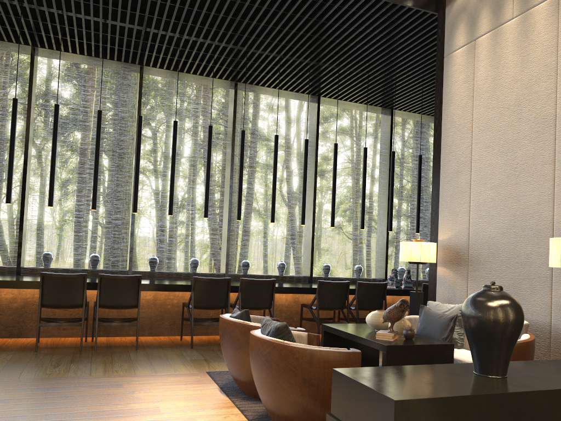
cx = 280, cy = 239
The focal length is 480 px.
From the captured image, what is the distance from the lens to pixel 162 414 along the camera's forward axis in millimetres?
3271

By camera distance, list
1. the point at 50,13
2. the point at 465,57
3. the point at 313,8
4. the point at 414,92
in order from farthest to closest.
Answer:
the point at 414,92 > the point at 50,13 > the point at 313,8 > the point at 465,57

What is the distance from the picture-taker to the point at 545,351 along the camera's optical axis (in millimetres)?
3954

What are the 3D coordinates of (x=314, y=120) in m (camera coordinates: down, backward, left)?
(-2.09, -8.52, -0.60)

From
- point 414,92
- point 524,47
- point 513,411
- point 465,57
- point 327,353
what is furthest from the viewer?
point 414,92

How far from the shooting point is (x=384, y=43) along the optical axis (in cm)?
636

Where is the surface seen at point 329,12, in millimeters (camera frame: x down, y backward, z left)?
(-2606, -5587, -565)

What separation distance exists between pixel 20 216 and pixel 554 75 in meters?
6.64

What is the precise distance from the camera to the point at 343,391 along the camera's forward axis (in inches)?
95.4

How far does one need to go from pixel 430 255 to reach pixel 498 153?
1183 millimetres

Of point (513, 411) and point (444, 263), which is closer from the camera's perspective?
point (513, 411)

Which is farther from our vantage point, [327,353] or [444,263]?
[444,263]

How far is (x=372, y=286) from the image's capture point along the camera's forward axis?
649cm

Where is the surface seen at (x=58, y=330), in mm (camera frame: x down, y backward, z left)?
(1109, -5876, 2685)

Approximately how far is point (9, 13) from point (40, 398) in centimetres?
510

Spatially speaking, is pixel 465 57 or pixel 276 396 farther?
pixel 465 57

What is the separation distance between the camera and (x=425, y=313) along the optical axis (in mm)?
4496

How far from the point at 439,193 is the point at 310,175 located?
139 inches

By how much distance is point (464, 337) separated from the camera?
4383 millimetres

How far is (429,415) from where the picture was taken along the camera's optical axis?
6.77 feet

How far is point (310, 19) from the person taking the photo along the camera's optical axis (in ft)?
19.1

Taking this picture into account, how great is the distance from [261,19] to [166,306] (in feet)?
12.5

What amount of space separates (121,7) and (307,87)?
11.4ft
